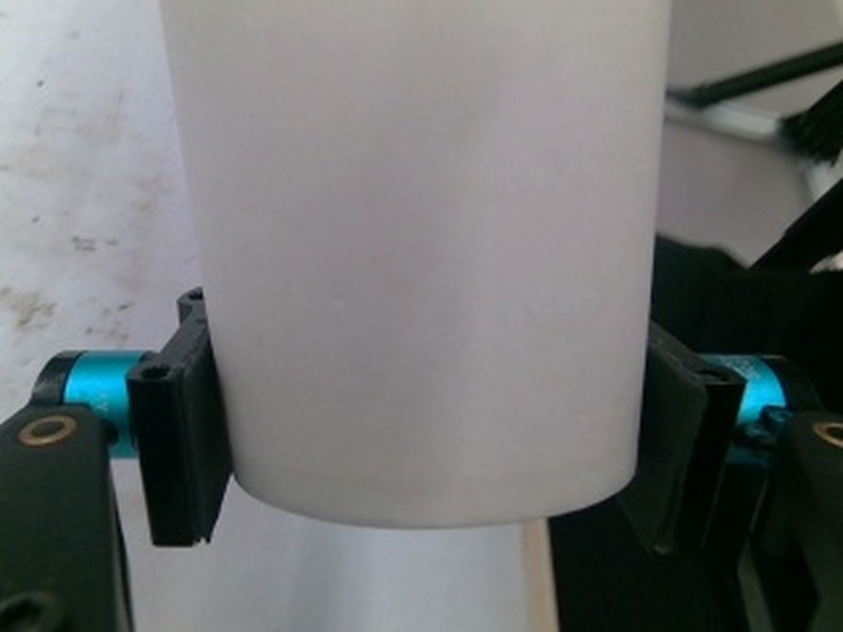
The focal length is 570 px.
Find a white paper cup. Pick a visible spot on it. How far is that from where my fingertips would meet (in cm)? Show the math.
Where the fingertips would meet: at (404, 353), depth ≈ 11.4 cm
White paper cup: at (417, 248), depth ≈ 6.6 cm
Ahead = object depth − fingertip depth = 6.6 − 11.4 = -4.8 cm
Right of the fingertips ≈ -0.3 cm
Down from the fingertips ≈ -1.5 cm
Distance = √(ahead² + right² + down²) = √((-4.8)² + (-0.3)² + (-1.5)²) = 5.0 cm
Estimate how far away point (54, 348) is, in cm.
19.3
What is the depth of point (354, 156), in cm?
6.4
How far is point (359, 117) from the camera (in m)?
0.06
